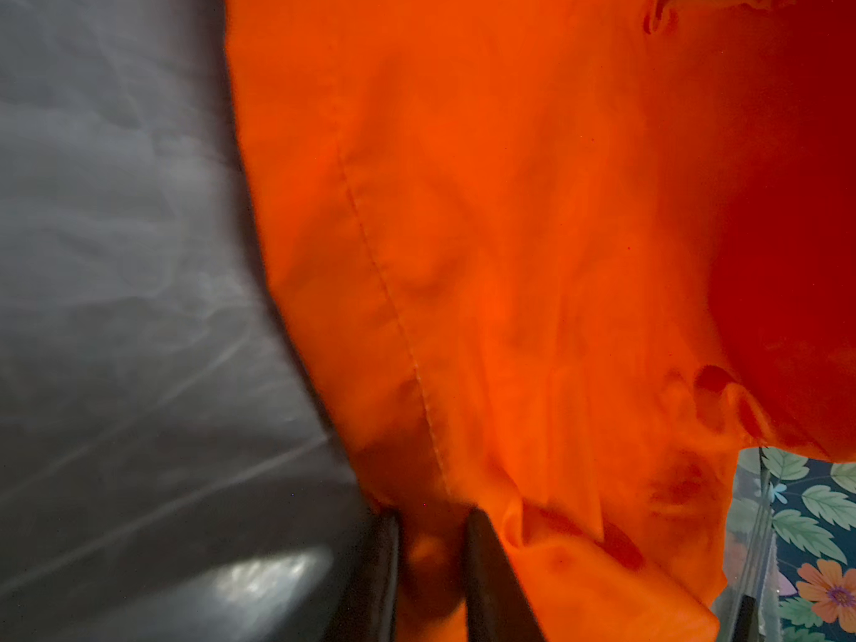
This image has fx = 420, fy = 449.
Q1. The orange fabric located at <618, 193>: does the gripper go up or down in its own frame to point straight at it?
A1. Up

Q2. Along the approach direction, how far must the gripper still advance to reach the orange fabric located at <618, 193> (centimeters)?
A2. About 11.3 centimeters

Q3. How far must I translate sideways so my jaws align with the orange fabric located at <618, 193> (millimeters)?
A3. Right 80 millimeters

